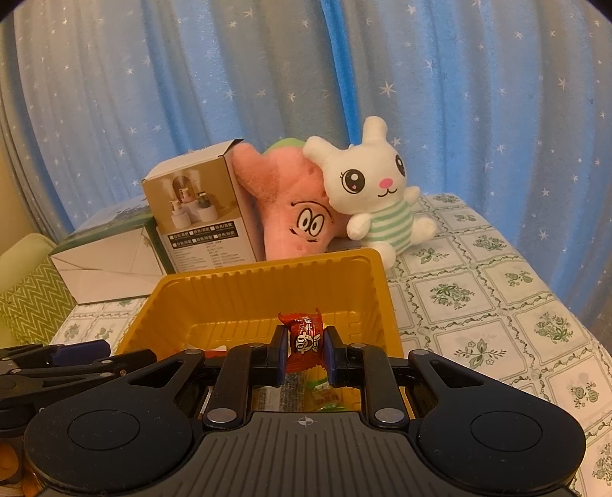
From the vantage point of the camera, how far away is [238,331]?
33.3 cm

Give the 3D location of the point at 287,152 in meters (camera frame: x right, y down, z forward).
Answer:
(-0.025, -0.156, 0.379)

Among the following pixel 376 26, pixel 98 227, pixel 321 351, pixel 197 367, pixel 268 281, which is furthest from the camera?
pixel 98 227

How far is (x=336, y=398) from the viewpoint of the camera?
0.23 meters

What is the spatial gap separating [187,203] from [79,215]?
976 millimetres

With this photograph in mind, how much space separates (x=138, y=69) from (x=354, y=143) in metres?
0.60

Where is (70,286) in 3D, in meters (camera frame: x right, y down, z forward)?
(-0.463, 0.043, 0.424)

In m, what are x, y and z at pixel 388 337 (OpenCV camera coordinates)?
(0.062, 0.055, 0.204)

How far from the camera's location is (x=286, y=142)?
400mm

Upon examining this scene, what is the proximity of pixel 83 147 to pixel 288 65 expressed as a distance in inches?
31.45

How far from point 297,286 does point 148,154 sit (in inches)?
25.11

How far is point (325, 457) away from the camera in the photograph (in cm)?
4.5

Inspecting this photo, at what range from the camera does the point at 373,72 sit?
16.33 inches

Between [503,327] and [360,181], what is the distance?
0.772 feet

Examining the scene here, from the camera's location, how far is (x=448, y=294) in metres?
0.31

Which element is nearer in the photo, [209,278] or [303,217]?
[209,278]

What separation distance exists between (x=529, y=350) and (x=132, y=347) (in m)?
0.41

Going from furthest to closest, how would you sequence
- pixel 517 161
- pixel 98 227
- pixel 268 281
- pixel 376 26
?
1. pixel 517 161
2. pixel 98 227
3. pixel 376 26
4. pixel 268 281

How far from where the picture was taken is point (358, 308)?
1.023 feet

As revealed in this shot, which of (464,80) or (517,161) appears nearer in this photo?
(464,80)

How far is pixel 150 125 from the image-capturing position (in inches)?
24.27

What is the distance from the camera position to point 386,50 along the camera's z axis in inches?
15.14
